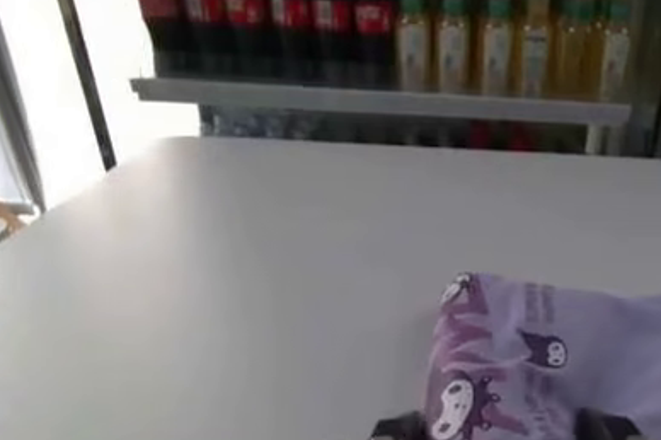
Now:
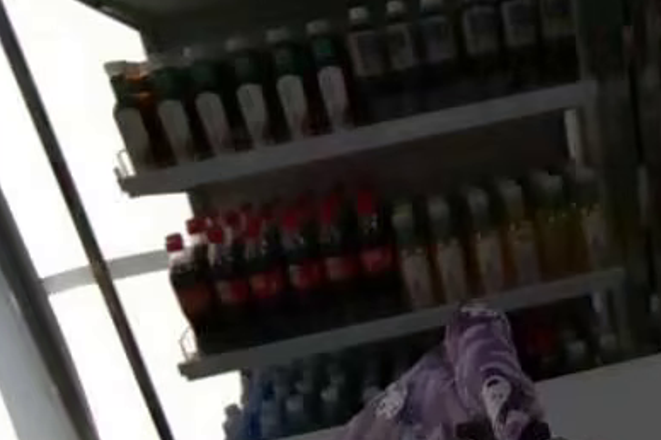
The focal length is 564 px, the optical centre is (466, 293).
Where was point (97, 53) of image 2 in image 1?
out of view
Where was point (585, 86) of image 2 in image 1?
out of view
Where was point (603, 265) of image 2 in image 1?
[612, 98]
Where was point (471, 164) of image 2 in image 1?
out of view
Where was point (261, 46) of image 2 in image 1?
out of view
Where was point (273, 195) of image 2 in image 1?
out of view
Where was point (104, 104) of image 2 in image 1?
out of view
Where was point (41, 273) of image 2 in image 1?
out of view
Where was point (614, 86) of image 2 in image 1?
out of view
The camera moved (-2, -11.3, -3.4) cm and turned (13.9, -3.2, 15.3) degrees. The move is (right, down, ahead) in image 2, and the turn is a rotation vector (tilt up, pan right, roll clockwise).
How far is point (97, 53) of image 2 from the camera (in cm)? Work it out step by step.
In image 1: out of view, so can't triangulate
Depth ≈ 146.6 cm
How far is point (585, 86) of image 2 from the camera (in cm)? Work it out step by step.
In image 1: out of view, so can't triangulate
Depth ≈ 102.7 cm
